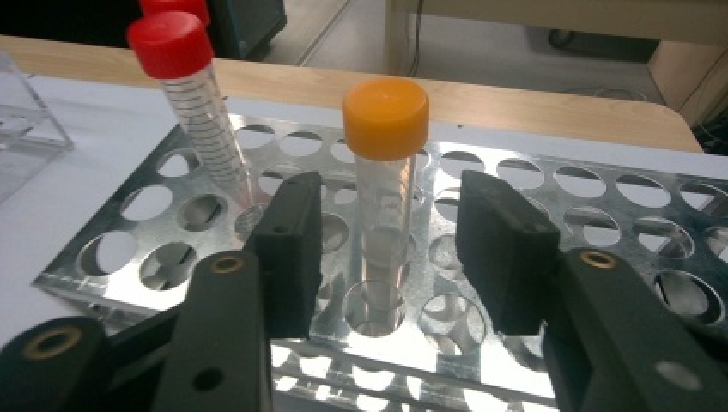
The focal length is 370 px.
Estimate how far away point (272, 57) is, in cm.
182.3
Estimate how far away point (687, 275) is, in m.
0.10
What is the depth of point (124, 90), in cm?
33.4
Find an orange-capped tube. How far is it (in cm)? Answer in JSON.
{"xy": [385, 181], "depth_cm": 9.7}
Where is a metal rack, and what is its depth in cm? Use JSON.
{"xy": [601, 213], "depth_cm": 13.1}
